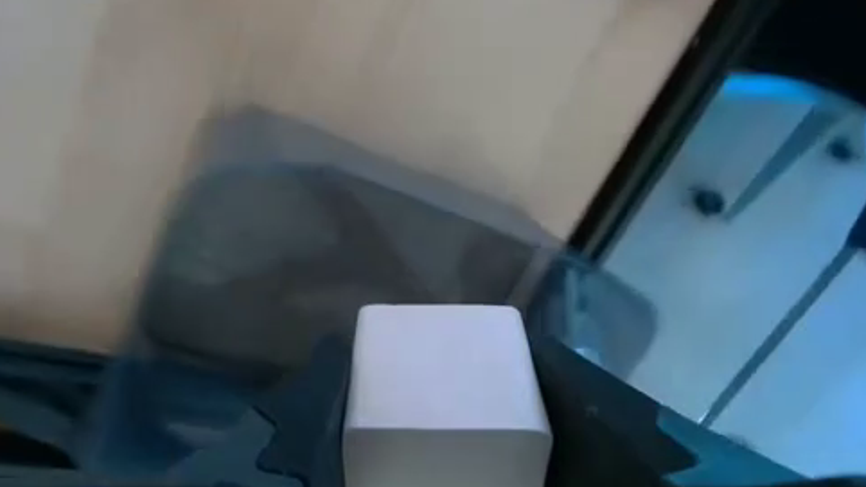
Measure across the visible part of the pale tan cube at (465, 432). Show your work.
Real size: about 2.7 cm
Opposite edges: (344, 432), (550, 432)
Size in the image = 550 - 344 = 206 px
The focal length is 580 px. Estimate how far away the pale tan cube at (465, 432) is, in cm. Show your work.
Distance = focal length * real size / size in the image = 580 * 2.7 / 206 = 7.6 cm
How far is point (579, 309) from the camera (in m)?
0.311
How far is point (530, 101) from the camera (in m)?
0.268
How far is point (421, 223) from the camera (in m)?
0.284
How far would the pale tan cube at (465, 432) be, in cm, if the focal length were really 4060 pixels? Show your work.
Distance = focal length * real size / size in the image = 4060 * 2.7 / 206 = 53.2 cm
